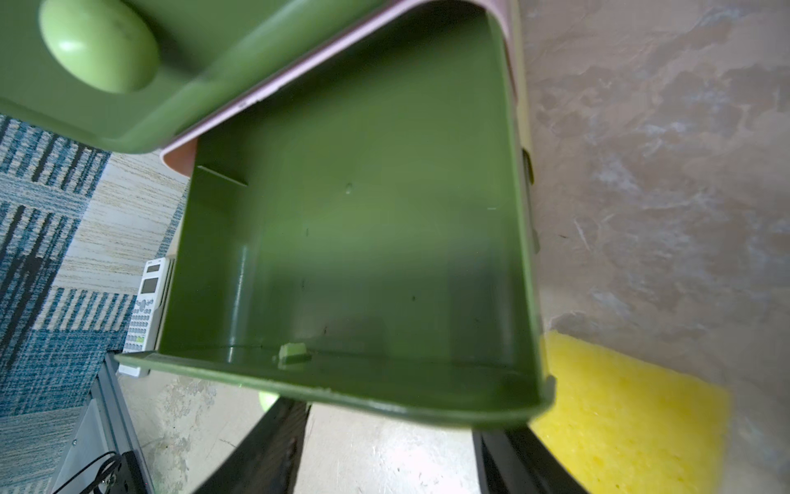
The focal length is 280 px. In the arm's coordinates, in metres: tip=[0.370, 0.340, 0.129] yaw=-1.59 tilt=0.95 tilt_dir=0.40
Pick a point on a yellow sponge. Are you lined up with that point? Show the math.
Yellow sponge: pixel (632, 427)
Going straight down, the gripper lands at: (391, 403)
Error right in the picture ~ 0.077 m
Error up in the picture ~ -0.014 m
Picture right, in the arm's axes = (cos(yaw), sin(yaw)) = (cos(-1.59), sin(-1.59)) = (-0.019, -1.000)
Picture up, in the arm's axes = (-sin(yaw), cos(yaw)) = (1.000, -0.019)
Move = error right * picture right + error up * picture up = 0.077 * (-0.019, -1.000) + (-0.014) * (1.000, -0.019) = (-0.015, -0.077) m
Target = tip + move = (0.370, 0.340) + (-0.015, -0.077) = (0.355, 0.263) m
Length of the move = sqrt((-0.015)**2 + (-0.077)**2) = 0.078 m
Lined up (within 0.02 m)? 0.078 >= 0.02, so no
